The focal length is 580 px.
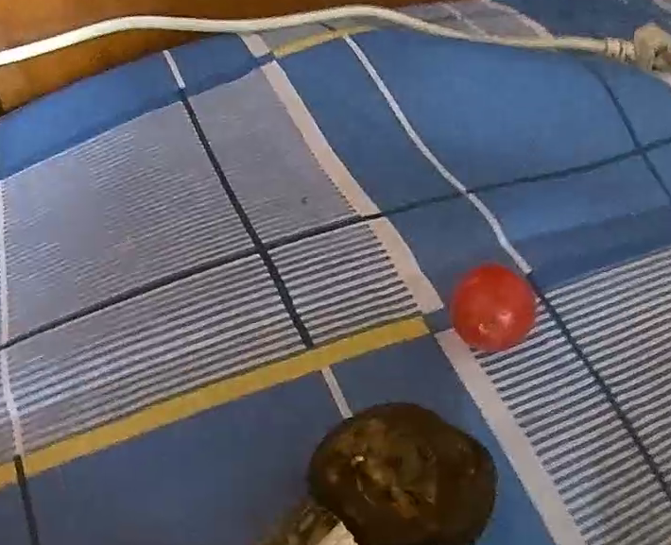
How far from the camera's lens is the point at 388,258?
0.641ft

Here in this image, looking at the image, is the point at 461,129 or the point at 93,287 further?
the point at 461,129

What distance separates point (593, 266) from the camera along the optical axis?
0.19 meters

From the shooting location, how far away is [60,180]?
23.2 cm

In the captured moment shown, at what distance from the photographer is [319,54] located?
25.9 centimetres

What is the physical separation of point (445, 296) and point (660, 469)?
86 millimetres

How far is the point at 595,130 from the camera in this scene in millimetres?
235

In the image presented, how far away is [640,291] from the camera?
0.616 feet

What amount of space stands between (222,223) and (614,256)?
142 mm

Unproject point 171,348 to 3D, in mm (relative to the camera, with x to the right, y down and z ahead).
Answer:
(-50, 22, 172)

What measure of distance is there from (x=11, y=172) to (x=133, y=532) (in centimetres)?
18.7

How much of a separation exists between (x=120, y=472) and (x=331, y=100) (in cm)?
17.5

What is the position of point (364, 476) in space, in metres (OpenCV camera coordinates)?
(0.007, 0.046, 0.125)

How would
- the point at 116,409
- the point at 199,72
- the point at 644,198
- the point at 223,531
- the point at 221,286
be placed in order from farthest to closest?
the point at 199,72, the point at 644,198, the point at 221,286, the point at 116,409, the point at 223,531

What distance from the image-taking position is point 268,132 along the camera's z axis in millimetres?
241

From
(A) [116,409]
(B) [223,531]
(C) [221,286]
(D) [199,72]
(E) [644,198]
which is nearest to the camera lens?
(B) [223,531]

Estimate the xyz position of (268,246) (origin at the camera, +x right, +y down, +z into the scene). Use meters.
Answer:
(-0.023, -0.009, 0.200)

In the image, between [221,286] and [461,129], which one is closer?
[221,286]

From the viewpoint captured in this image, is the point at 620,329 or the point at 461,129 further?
the point at 461,129

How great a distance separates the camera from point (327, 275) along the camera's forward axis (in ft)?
0.62

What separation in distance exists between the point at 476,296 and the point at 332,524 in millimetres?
81

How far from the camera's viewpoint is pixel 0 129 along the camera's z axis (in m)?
0.26

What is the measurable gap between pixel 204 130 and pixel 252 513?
167 mm
